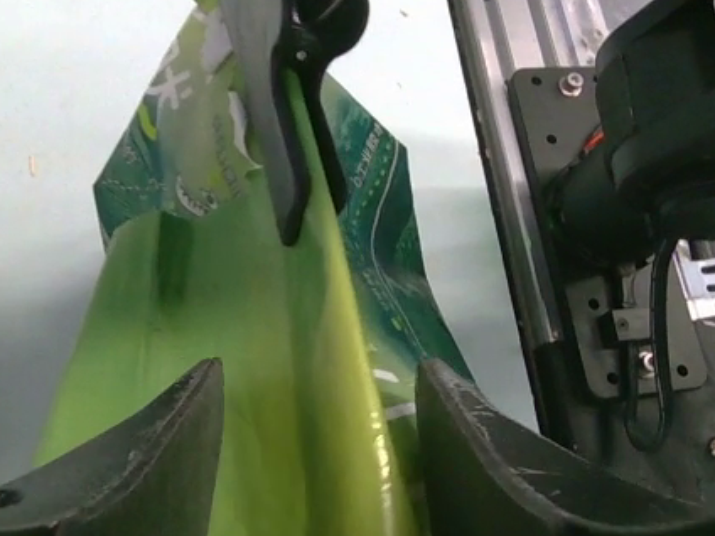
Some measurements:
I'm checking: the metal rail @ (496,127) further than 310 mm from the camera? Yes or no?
yes
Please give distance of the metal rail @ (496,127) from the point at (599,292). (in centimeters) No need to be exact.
11 cm or so.
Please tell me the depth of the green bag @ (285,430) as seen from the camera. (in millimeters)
Its depth is about 142 mm.
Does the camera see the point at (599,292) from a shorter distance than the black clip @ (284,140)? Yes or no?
no
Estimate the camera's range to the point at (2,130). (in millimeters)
Depth: 349 mm.
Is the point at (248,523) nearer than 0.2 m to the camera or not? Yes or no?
yes
